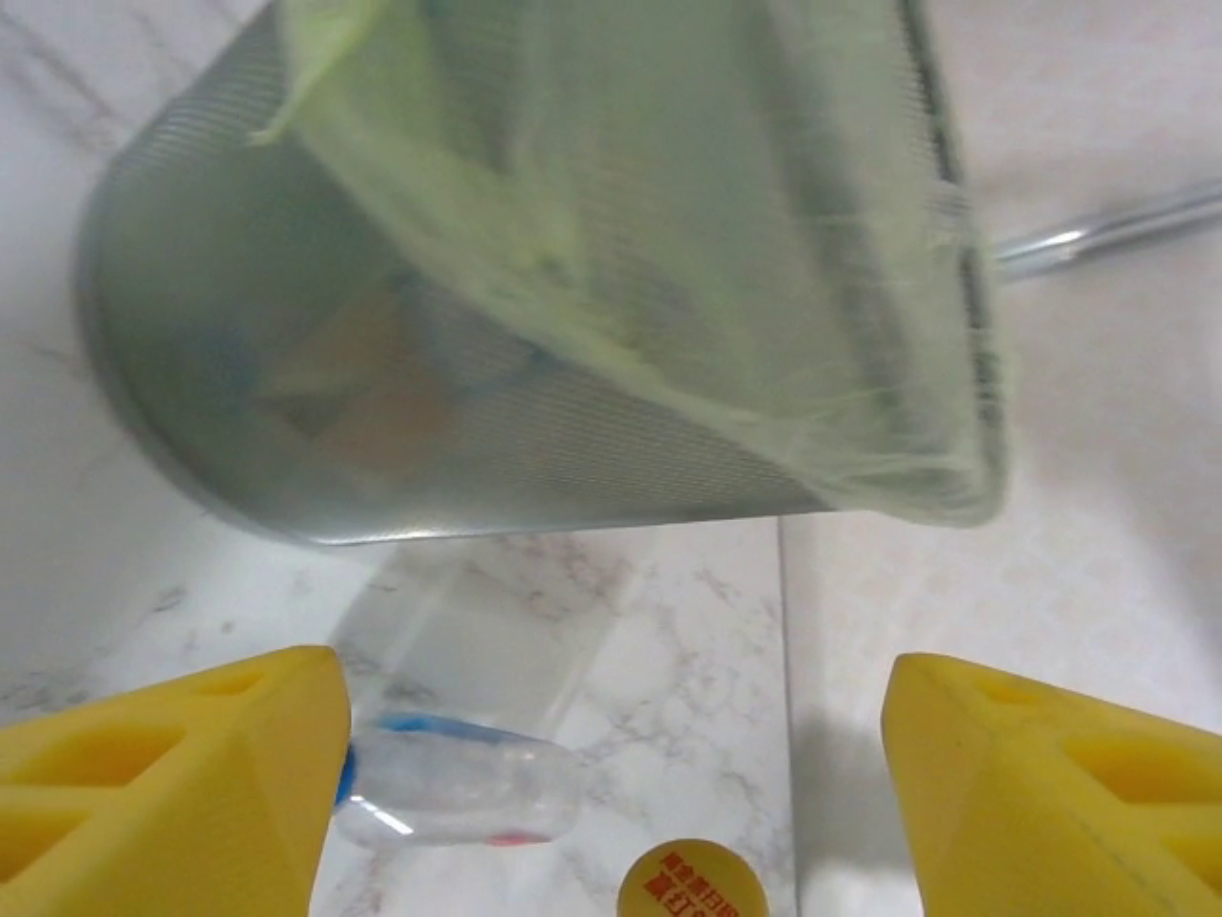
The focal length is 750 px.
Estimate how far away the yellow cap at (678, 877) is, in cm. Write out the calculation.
True span ≈ 2.6 cm
Endpoints: (627, 877), (757, 877)
Span in pixels = 757 − 627 = 130 px
Depth = focal length × true span / span in pixels = 750 × 2.6 / 130 = 15.0 cm
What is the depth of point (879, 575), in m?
0.83
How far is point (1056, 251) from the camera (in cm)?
79.7
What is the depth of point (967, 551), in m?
0.78
